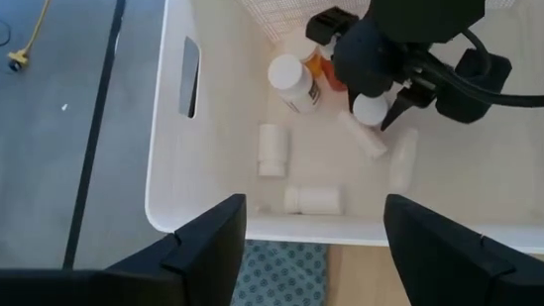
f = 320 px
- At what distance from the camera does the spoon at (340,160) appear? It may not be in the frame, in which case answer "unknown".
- unknown
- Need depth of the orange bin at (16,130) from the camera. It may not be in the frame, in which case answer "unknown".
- unknown
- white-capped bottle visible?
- yes
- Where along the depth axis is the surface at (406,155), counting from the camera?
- 0.392 m
